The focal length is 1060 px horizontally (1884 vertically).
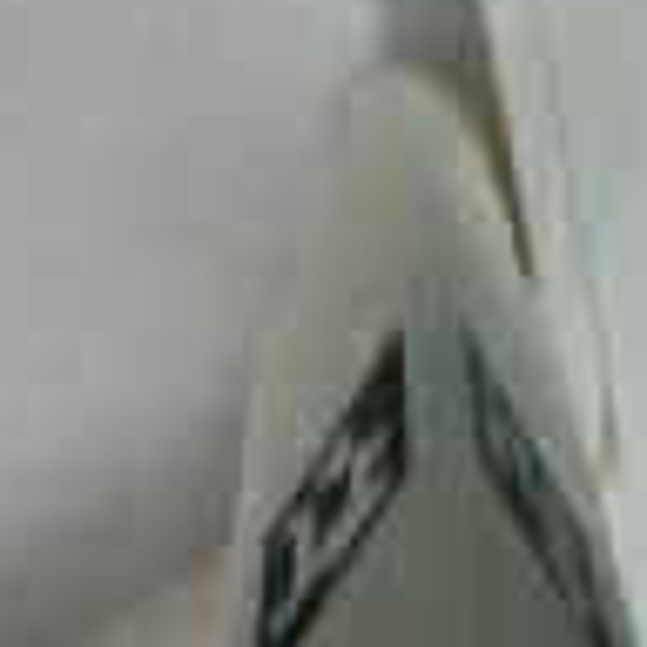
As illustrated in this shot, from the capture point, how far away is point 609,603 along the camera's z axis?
4.27 inches

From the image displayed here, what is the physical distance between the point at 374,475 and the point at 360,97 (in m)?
0.080

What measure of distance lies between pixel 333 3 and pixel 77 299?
0.053 meters

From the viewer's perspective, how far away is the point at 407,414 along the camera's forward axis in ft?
0.319

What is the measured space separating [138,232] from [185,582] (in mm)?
37

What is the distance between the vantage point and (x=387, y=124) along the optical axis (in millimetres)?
156

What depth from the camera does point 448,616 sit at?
7.6cm

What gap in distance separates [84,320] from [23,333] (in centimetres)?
1.0

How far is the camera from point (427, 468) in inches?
3.51

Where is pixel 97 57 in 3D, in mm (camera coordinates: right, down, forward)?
(-37, -25, 178)

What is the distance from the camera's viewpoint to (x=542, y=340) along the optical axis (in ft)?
0.470

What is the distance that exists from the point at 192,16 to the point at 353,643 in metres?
0.103

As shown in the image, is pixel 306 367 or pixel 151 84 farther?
pixel 151 84

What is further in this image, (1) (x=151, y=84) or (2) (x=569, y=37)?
(1) (x=151, y=84)

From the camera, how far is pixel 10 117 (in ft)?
0.593

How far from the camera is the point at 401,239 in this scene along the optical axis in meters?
0.123

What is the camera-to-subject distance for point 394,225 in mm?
128

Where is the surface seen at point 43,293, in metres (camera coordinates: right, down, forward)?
(-0.047, -0.003, 0.187)

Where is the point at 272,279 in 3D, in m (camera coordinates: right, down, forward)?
(-0.009, -0.004, 0.185)
